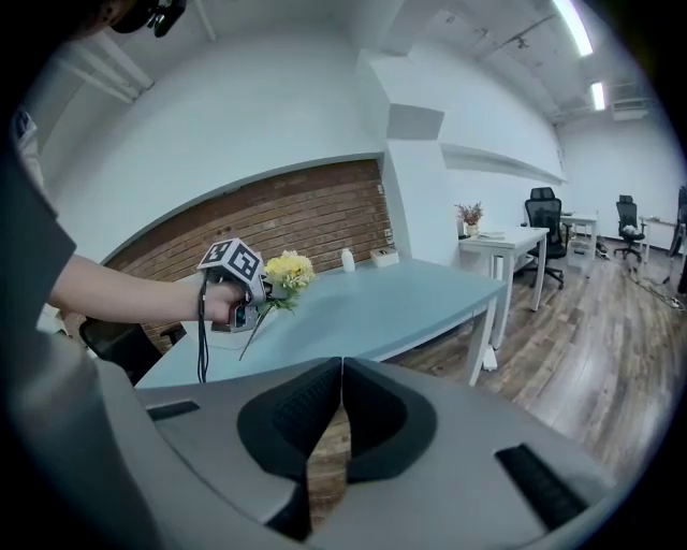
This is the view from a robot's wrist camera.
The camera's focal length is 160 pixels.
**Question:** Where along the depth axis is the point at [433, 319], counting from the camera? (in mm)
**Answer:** Roughly 331mm

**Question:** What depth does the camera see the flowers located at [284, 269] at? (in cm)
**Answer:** Roughly 36.6cm

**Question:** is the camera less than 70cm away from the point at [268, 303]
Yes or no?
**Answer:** Yes

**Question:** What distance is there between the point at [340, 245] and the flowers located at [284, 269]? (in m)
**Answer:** Roughly 0.690m

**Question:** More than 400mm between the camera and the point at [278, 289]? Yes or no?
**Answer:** No

